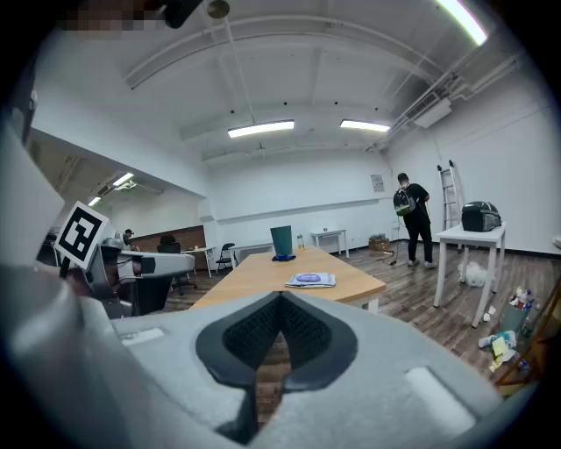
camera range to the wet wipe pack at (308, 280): 56.0 centimeters
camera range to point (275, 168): 345.3 centimeters
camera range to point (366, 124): 200.0 centimeters
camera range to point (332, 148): 343.7 centimeters
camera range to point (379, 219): 356.0 centimeters
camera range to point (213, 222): 334.2 centimeters
